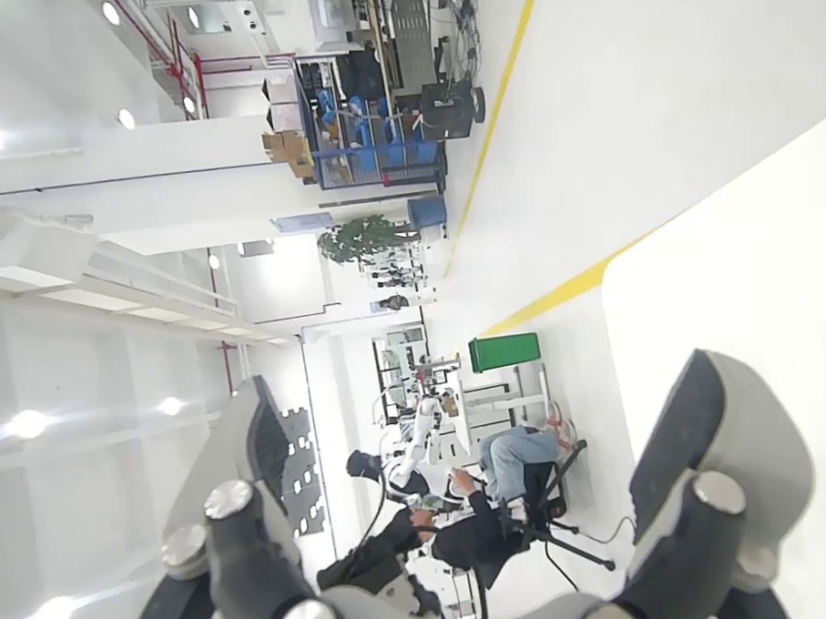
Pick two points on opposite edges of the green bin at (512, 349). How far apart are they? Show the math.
Physical size ≈ 48.8 cm
Edges: (470, 356), (538, 347)
Size in the image = sqrt((538 - 470)^2 + (356 - 347)^2) = 69 px
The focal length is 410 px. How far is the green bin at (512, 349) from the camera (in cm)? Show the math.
Distance = focal length * physical size / size in the image = 410 * 48.8 / 69 = 290.0 cm
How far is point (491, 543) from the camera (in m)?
2.180
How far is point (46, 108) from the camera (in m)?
4.176
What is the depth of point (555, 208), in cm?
221.5
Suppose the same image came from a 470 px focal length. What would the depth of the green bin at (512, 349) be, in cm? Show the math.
Distance = focal length * physical size / size in the image = 470 * 48.8 / 69 = 332.4 cm
